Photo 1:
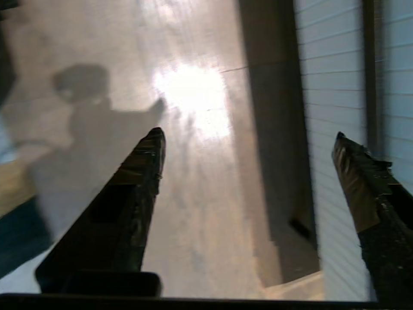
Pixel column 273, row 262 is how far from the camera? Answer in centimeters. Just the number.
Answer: 60.5
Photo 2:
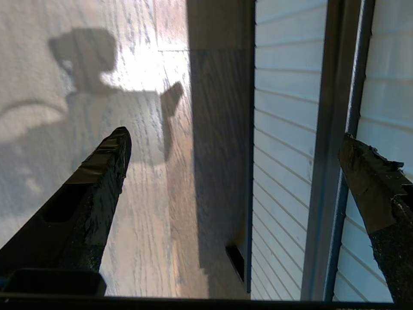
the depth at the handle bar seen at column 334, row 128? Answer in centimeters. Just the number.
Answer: 16.1
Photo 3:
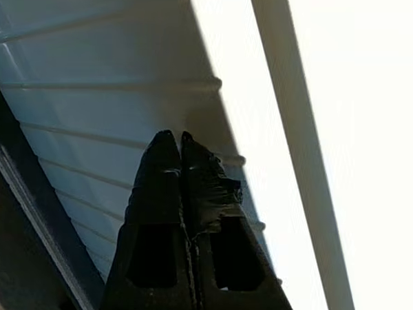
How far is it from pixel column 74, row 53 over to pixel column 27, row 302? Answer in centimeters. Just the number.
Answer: 45.3
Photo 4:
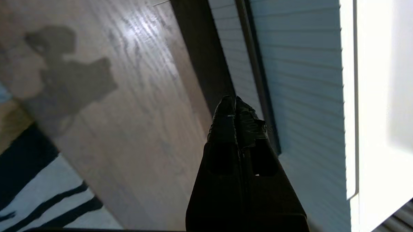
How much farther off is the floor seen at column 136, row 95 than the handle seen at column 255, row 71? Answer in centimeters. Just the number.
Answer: 18.9
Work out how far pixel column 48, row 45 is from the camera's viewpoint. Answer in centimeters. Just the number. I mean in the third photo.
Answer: 16.7
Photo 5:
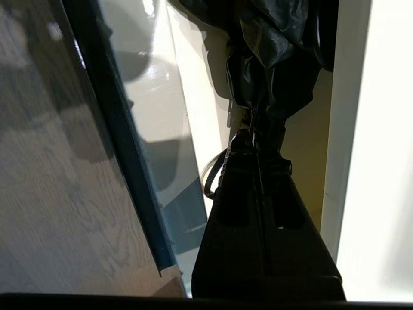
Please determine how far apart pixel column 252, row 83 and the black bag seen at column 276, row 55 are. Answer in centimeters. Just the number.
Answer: 3.4
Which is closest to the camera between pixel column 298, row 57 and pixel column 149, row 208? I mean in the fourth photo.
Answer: pixel column 298, row 57
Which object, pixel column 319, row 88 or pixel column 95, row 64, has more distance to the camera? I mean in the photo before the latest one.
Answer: pixel column 95, row 64
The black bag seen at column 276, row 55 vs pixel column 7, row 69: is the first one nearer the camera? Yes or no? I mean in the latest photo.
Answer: yes
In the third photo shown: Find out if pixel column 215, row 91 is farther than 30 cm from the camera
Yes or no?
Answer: no
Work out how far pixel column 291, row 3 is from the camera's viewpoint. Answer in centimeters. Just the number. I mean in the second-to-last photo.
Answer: 26.3
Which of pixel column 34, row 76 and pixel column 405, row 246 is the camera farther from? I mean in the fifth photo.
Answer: pixel column 34, row 76
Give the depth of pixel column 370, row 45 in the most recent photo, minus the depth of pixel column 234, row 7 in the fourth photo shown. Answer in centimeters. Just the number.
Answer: -26.8
